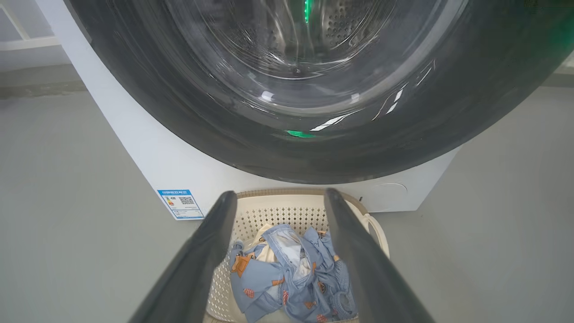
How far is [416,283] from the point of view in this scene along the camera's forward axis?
1.401 feet

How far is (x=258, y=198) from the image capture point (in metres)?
0.440

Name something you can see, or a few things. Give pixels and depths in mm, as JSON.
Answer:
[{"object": "washing machine", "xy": [152, 153], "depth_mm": 372}, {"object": "door", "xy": [188, 130], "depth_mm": 306}, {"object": "clothes", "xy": [287, 278], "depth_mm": 375}]

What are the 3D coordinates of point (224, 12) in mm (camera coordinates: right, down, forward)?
(-73, -176, 269)

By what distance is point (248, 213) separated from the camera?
456 millimetres

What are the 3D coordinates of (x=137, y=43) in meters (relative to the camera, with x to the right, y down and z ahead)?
(-0.160, -0.124, 0.239)

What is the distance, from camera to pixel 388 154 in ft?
1.049

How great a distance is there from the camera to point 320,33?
0.294 meters

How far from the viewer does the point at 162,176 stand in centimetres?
41.3

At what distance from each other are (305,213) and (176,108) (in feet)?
1.015

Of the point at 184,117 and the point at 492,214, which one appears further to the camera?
the point at 492,214

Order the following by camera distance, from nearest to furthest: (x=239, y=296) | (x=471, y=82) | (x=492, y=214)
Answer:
1. (x=471, y=82)
2. (x=239, y=296)
3. (x=492, y=214)

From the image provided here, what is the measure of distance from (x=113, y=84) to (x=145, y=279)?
1.264 feet

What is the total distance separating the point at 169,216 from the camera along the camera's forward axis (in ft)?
1.788

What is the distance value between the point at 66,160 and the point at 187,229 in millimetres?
547

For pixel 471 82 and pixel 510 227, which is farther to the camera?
pixel 510 227

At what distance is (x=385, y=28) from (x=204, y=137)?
0.907ft

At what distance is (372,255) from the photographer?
7.2cm
